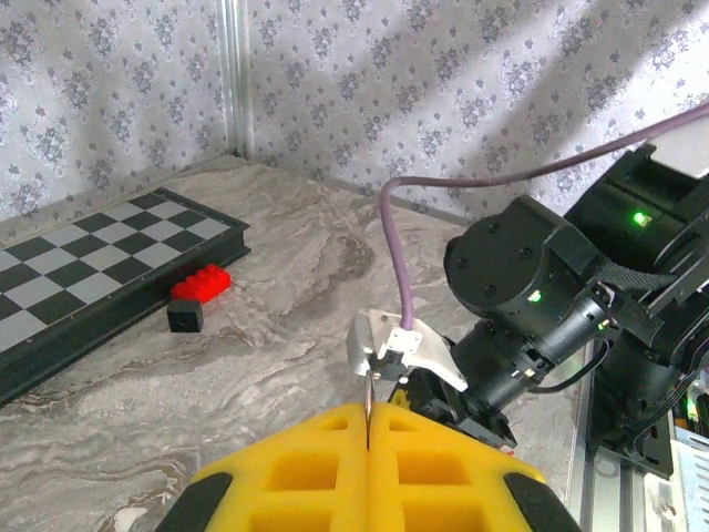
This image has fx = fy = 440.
Question: Is the width of the black block at (185, 318) shorter than 2 centimeters? (Y/N)
Answer: N.

Question: In this photo, which way must the black block at (185, 318) travel vertically to reach the checkerboard at (158, 235): up or down?
Answer: Up.

Question: how far and which way, in camera directions (left/right, up/down, forward/back), is the black block at (185, 318) from the red block at (211, 282)? Answer in centimetres.
Answer: Left by 0.9 centimeters, down by 3.7 centimeters, back by 5.4 centimeters.

